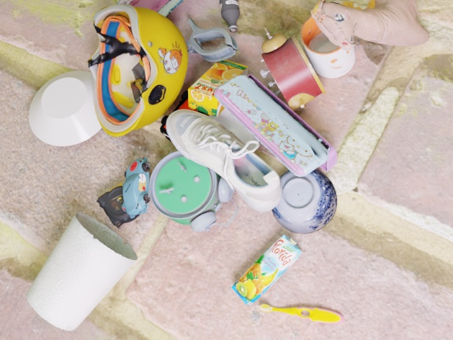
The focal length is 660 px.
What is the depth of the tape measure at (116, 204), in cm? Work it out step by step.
Edges: (108, 191), (124, 223)
True size across the view ≈ 6.6 cm
Size in pixels = √((124 - 108)² + (223 - 191)²) = 36 px
Distance = focal length · true size / size in pixels = 660 · 6.6 / 36 = 121.0 cm
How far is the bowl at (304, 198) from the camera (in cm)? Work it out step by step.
Edges: (273, 209), (336, 209)
True size across the view ≈ 10.5 cm
Size in pixels = 336 - 273 = 63 px
Distance = focal length · true size / size in pixels = 660 · 10.5 / 63 = 110.0 cm
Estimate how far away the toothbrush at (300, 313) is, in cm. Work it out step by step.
Edges: (258, 308), (341, 317)
True size across the view ≈ 13.2 cm
Size in pixels = √((341 - 258)² + (317 - 308)²) = 83 px
Distance = focal length · true size / size in pixels = 660 · 13.2 / 83 = 105.0 cm
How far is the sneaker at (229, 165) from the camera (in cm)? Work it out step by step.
Edges: (169, 113), (280, 199)
True size across the view ≈ 23.0 cm
Size in pixels = √((280 - 169)² + (199 - 113)²) = 140 px
Distance = focal length · true size / size in pixels = 660 · 23.0 / 140 = 108.4 cm
